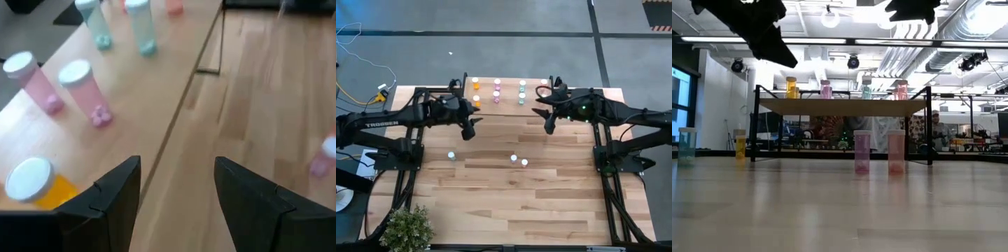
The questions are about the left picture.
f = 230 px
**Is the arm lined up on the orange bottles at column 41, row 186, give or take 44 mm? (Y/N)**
N

